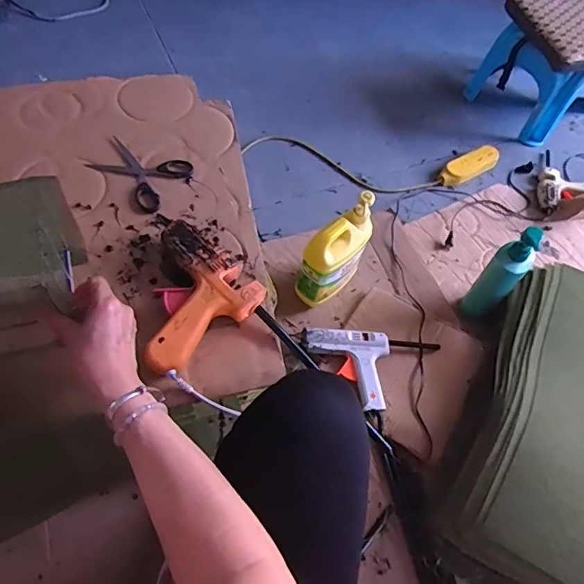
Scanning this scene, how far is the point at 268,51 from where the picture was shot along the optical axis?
60.19 inches

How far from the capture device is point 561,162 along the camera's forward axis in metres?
1.36

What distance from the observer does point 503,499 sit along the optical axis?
0.74 meters

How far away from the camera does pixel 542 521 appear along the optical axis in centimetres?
71.9

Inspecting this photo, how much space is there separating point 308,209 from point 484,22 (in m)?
1.31

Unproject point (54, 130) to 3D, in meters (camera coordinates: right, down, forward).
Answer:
(-0.353, -0.241, 0.716)

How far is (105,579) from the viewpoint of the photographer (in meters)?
0.72

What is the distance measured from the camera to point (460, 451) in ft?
2.68

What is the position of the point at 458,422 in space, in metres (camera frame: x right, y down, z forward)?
(0.305, 0.238, 0.882)

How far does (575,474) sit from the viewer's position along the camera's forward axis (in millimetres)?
717

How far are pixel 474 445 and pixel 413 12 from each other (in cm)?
179.7

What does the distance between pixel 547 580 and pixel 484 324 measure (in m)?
0.47

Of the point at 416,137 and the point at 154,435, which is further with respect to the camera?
the point at 416,137

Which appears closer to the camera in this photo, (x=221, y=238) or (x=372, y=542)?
(x=221, y=238)

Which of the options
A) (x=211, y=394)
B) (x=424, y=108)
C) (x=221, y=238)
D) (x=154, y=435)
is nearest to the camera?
(x=154, y=435)

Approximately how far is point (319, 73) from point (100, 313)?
1.27 m

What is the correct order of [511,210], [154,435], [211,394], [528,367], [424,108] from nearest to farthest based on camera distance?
[154,435], [211,394], [528,367], [511,210], [424,108]

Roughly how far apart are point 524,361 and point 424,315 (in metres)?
0.22

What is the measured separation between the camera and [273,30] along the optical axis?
159.1 cm

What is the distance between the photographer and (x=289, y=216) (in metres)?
1.16

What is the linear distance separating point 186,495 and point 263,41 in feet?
5.00

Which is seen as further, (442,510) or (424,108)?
(424,108)

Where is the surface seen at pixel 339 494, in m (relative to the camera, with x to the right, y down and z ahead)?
(0.044, 0.188, 0.448)
